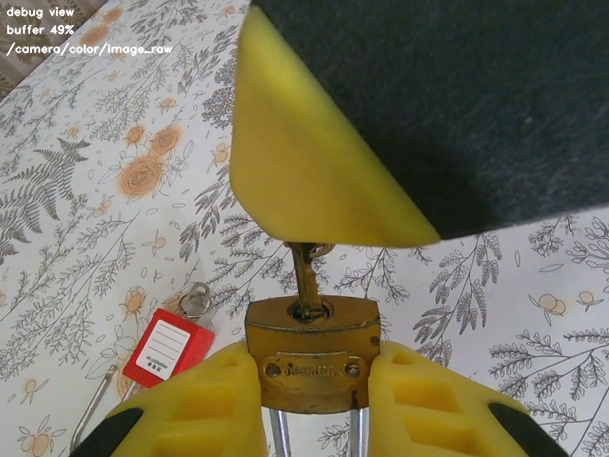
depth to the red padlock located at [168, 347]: 0.229 m
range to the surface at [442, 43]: 0.037 m
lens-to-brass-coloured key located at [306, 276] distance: 0.085 m
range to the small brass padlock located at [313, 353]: 0.083 m
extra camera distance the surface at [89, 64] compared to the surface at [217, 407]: 0.367 m
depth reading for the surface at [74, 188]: 0.345 m
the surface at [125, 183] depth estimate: 0.333 m
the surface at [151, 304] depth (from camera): 0.270 m
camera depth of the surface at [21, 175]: 0.371 m
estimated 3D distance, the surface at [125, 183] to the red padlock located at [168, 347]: 0.174 m
